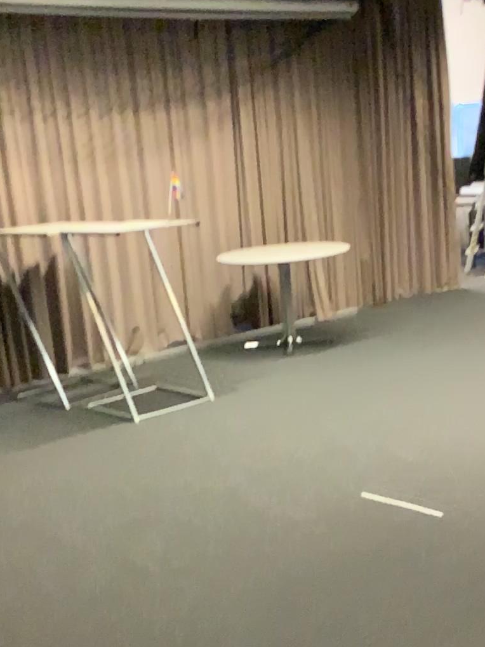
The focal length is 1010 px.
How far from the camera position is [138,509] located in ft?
14.3

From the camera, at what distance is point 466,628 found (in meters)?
3.03

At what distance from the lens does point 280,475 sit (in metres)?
4.66

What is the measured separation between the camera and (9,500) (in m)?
4.56
